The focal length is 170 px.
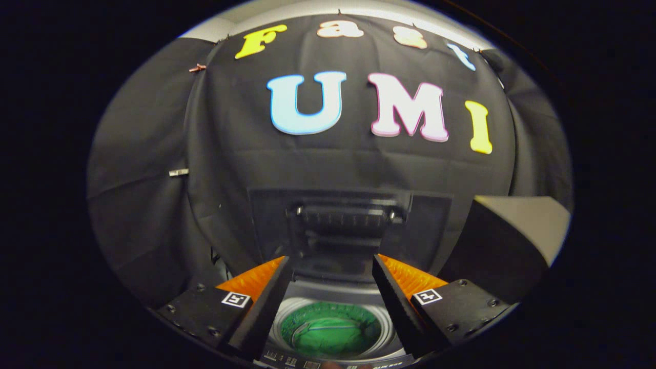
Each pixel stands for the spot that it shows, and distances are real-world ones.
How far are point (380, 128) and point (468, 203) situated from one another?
2.014ft

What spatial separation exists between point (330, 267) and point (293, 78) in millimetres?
811

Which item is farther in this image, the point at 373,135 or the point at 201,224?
the point at 201,224

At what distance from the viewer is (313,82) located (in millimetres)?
568

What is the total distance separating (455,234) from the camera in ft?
2.286

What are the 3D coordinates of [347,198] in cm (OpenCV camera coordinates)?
(2.5, 1.4, 28.7)

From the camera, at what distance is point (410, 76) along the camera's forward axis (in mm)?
521

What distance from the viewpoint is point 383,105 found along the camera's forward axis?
1.895 feet

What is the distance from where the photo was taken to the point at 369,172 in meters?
0.661

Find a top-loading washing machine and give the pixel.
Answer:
[333,292]

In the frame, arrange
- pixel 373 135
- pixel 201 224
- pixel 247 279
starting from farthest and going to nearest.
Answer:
pixel 201 224
pixel 373 135
pixel 247 279

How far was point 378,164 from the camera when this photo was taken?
0.649 meters

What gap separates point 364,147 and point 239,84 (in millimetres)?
730

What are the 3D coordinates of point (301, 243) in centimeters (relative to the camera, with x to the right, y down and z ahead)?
(-6.5, 12.3, 33.0)

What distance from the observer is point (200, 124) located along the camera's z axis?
61.5 centimetres

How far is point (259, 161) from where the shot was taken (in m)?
0.684

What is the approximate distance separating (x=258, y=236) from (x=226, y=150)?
0.589m

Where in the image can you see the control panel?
[307,362]

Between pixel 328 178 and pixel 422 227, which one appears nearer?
pixel 422 227
